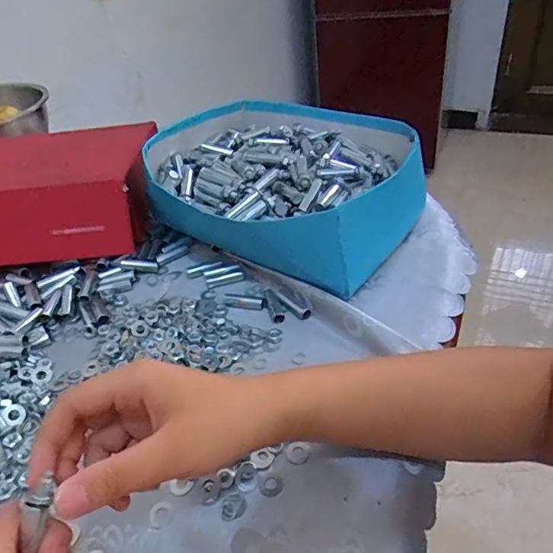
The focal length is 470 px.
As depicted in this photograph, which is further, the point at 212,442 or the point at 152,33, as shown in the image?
the point at 152,33

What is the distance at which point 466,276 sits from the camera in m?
0.461

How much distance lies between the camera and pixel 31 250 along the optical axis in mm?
500

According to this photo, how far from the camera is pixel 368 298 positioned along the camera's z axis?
44.4 cm

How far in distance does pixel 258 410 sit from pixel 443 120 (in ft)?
8.600

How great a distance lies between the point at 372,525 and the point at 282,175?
0.342 m

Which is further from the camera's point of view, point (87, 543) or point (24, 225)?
point (24, 225)

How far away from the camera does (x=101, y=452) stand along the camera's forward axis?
259 mm

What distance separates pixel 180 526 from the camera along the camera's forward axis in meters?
0.298

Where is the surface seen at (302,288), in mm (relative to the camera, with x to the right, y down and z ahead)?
(25, 11, 439)

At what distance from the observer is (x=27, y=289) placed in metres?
0.480

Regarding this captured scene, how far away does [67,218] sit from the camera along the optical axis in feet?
1.615

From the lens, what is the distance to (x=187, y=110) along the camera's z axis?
1.528 m

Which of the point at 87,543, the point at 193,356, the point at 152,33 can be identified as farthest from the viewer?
the point at 152,33

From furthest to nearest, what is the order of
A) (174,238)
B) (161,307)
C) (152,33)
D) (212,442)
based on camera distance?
(152,33)
(174,238)
(161,307)
(212,442)

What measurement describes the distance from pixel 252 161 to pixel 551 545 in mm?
1008

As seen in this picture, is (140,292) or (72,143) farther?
(72,143)

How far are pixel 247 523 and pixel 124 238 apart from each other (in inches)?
12.70

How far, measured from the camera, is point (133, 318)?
445 millimetres

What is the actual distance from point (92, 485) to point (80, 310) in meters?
0.277

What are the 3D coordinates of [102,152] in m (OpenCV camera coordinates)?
(-0.215, -0.153, 0.575)

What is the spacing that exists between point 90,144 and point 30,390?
0.345 metres

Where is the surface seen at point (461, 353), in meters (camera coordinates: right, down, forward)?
(0.132, 0.055, 0.333)
